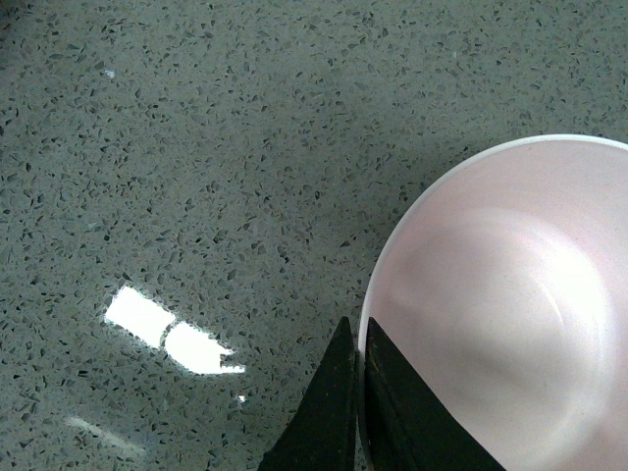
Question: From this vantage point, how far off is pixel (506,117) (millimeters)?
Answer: approx. 150 mm

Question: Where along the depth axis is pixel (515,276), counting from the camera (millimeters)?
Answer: approx. 138 mm

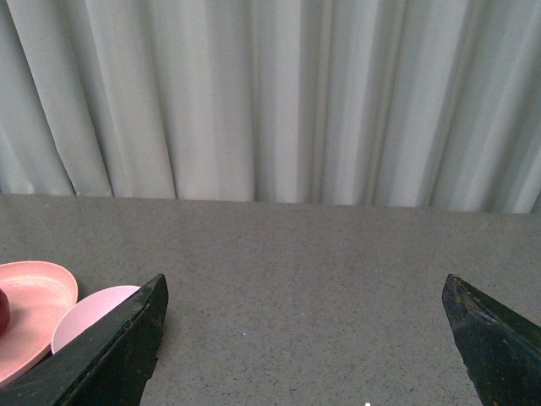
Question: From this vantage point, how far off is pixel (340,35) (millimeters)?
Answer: approx. 592 mm

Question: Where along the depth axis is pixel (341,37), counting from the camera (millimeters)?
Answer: approx. 592 mm

